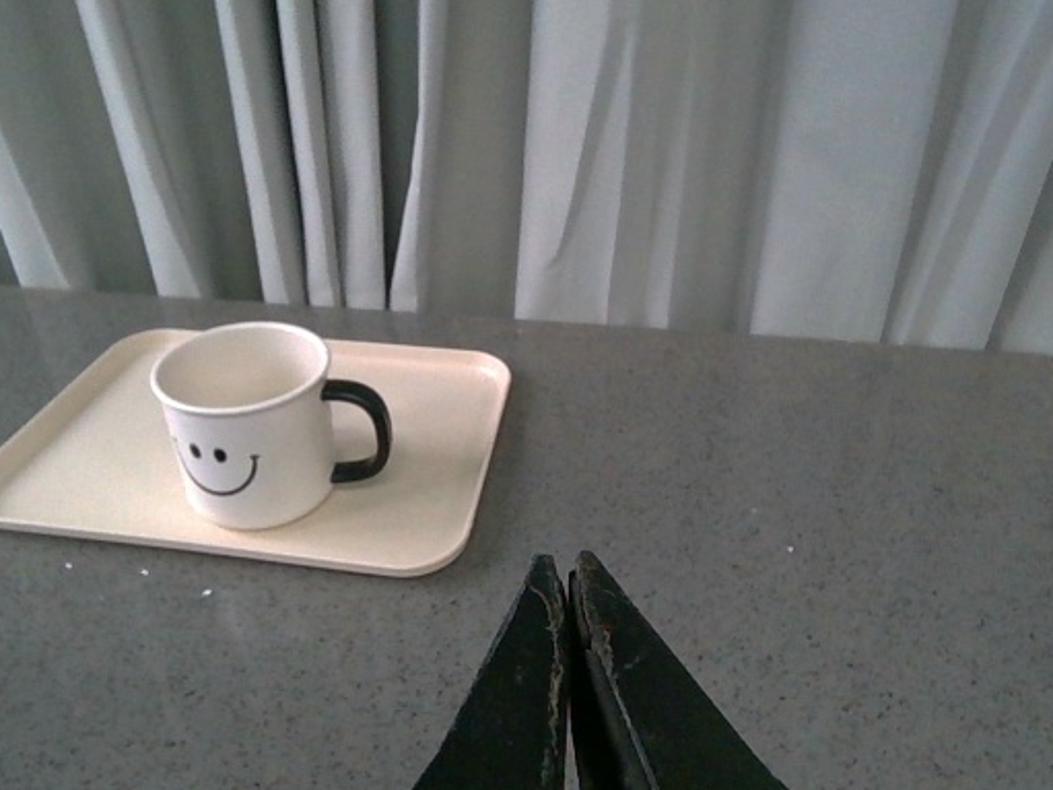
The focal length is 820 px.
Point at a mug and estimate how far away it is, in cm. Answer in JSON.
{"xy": [277, 364], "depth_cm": 49.2}
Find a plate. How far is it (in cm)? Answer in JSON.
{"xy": [89, 471], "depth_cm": 51.6}
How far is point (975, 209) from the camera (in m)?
0.564
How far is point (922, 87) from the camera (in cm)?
51.5
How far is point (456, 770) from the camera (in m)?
0.065
